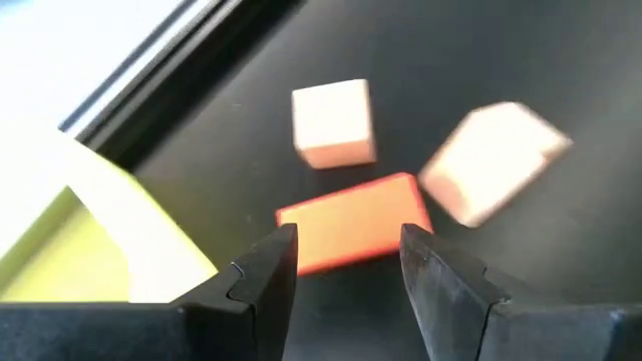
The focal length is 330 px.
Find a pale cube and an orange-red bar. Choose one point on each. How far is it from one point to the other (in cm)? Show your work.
Pale cube: pixel (333, 122), depth: about 13.3 cm
Orange-red bar: pixel (352, 226), depth: about 13.0 cm
Difference in the image plane: about 4.2 cm
Depth difference = 13.3 - 13.0 = 0.3 cm
Total distance = sqrt(difference in the image plane^2 + depth difference^2) = sqrt(4.2^2 + 0.3^2) = 4.2 cm
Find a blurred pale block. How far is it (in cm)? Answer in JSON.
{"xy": [492, 160], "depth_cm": 12.7}
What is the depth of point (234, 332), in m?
0.047
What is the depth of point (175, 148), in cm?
18.8
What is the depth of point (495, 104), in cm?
15.0
